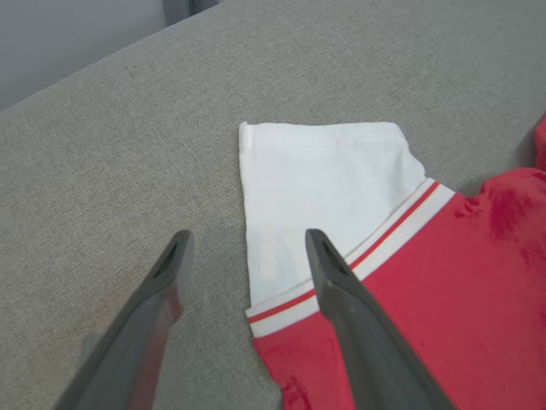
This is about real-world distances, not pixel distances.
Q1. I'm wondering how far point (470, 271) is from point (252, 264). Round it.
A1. Approximately 14 centimeters

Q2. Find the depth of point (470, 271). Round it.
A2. Approximately 19 centimeters

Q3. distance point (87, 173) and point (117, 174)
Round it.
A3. Approximately 2 centimeters

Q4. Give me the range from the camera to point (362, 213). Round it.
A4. Approximately 19 centimeters

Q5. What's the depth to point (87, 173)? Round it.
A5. Approximately 17 centimeters

